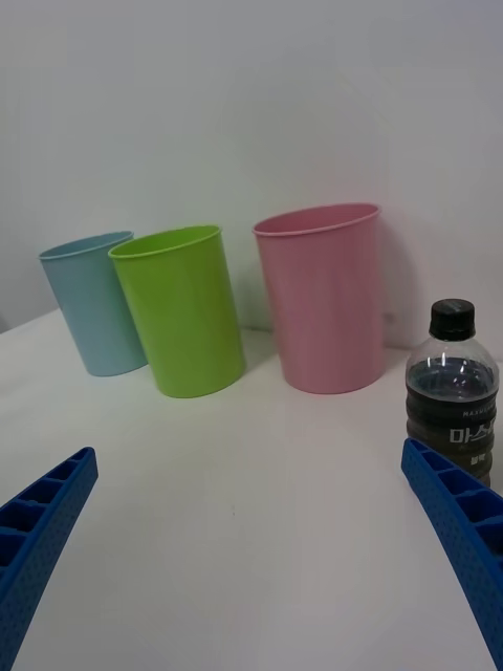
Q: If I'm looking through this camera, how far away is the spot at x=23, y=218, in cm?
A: 111.8
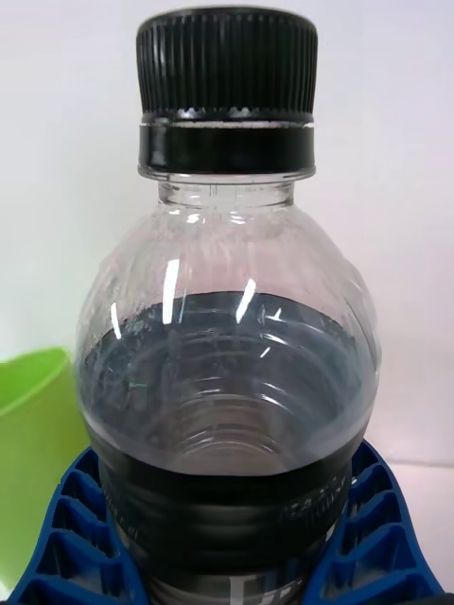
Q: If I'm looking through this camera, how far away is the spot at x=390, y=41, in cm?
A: 25.4
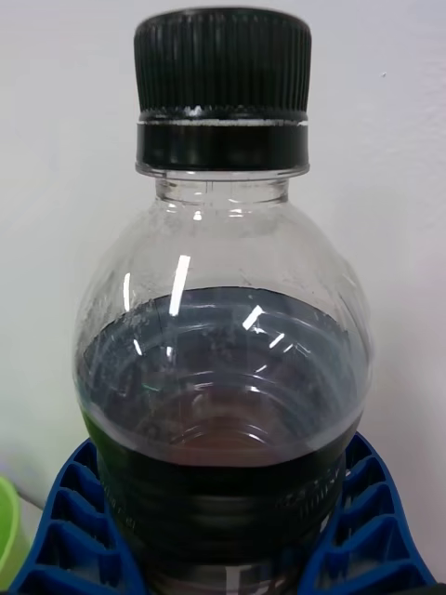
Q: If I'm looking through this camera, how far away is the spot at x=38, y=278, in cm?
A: 29.7
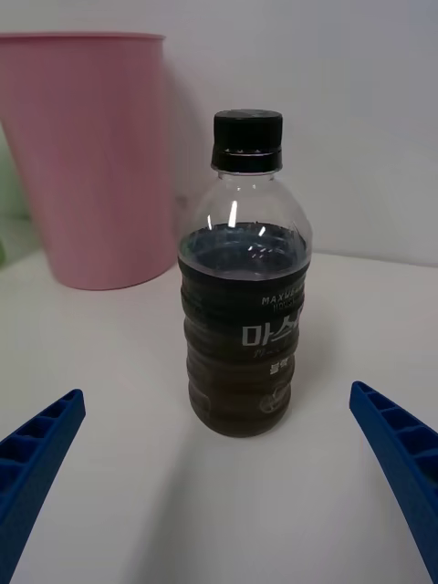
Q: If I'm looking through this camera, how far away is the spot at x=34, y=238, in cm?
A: 50.3
